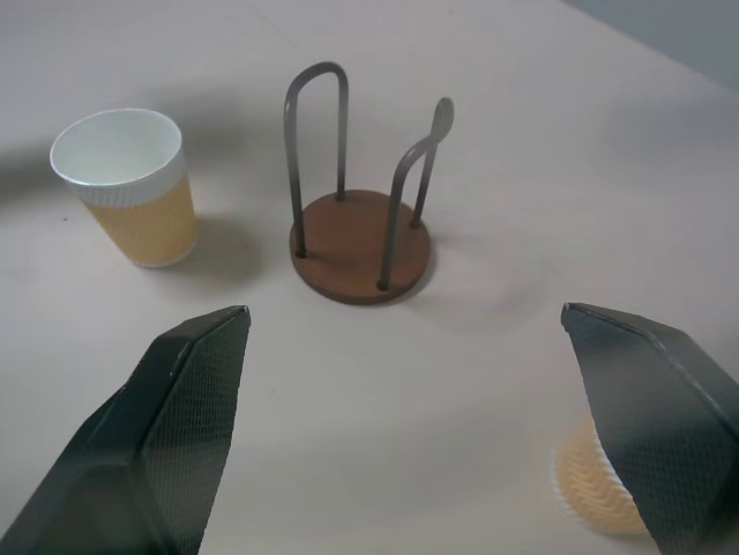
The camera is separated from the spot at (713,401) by 62 mm.
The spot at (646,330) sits 76 mm from the camera.
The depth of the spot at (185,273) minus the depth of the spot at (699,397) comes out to 255 mm.
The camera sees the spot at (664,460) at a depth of 70 mm.
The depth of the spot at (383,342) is 295 mm.
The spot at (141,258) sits 306 mm from the camera.
